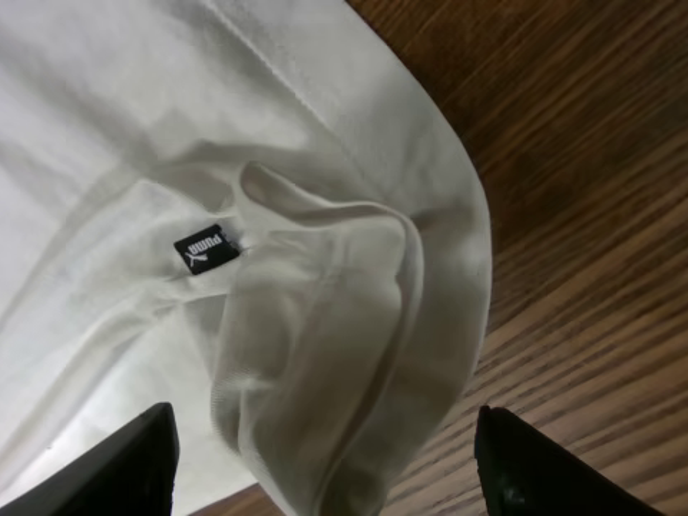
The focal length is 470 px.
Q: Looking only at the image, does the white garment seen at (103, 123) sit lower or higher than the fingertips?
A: In the image, the white garment seen at (103, 123) appears higher than the fingertips.
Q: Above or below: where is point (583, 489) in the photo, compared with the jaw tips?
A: In the photo, point (583, 489) is below the jaw tips.
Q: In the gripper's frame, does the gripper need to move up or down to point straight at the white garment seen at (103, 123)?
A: Shift up.
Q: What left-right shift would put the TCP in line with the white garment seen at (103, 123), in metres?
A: About 0.079 m left.
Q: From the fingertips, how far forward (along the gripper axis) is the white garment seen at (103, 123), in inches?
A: Roughly 3.5 in.
